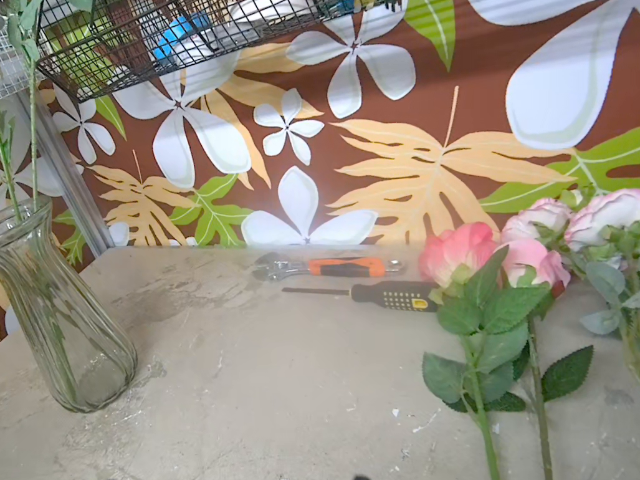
Distance between the point at (372,273) and the point at (159,228) please
Answer in centimeters.
45.0 centimetres.
How far into the scene is the point at (159,228), counting from the camera in centimeters?
76.8 centimetres.
Tell me the distance from the camera to the point at (494,254). Answer in centimeters.
41.9 centimetres.
Would the point at (242,222) be more than 50 centimetres from the camera in this shot?
Yes.
i need the depth for the point at (310,283)
Answer in centimeters.
53.7 centimetres.
